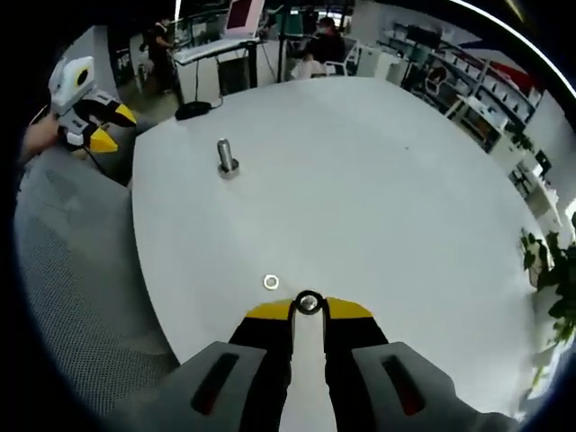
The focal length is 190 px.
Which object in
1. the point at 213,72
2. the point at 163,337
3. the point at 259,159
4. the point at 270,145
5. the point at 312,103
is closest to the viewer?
the point at 163,337

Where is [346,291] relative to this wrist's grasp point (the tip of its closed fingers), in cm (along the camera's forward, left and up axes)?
(9.1, -4.6, -3.9)

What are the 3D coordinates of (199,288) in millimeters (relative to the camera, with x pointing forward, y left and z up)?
(203, 128, -93)

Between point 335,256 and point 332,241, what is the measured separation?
0.02 m

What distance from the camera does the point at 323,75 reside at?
176.6cm

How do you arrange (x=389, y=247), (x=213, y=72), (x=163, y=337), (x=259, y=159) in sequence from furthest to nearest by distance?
(x=213, y=72)
(x=259, y=159)
(x=389, y=247)
(x=163, y=337)

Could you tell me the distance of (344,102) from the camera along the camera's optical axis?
0.51 m

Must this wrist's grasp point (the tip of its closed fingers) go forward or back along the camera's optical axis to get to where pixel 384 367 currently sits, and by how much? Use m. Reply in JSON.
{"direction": "back", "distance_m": 0.084}

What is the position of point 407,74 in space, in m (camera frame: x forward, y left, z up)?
(2.508, -2.079, 2.749)

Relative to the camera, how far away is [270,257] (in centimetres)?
23.5

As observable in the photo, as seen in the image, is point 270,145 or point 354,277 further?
point 270,145

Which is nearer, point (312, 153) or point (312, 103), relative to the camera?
point (312, 153)

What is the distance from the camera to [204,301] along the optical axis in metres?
0.20

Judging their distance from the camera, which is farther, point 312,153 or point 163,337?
point 312,153

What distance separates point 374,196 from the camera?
0.996 ft

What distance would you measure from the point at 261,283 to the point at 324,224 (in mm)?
118

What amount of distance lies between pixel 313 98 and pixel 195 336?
2.050ft

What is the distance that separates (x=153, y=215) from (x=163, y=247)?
70mm

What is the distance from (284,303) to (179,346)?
190 millimetres

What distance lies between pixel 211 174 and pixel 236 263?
17.2cm

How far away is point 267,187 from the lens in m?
0.30

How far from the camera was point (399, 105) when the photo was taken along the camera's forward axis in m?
0.57

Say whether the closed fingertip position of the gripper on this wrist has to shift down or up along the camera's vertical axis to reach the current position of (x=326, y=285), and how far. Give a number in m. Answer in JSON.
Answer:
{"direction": "down", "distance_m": 0.032}

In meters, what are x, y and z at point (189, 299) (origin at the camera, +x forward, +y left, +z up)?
(0.193, 0.140, -0.106)

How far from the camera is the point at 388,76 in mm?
2559

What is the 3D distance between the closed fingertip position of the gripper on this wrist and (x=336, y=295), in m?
0.10

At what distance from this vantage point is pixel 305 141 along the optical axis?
369 mm
